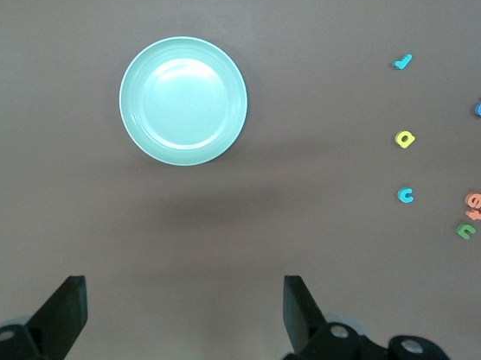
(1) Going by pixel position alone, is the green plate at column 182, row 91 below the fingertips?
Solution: no
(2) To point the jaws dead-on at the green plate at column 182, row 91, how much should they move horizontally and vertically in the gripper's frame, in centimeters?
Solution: 3.0 left, 13.2 up
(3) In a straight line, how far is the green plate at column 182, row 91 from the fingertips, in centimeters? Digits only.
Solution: 40.4
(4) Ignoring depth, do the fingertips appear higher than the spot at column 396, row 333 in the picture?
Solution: yes
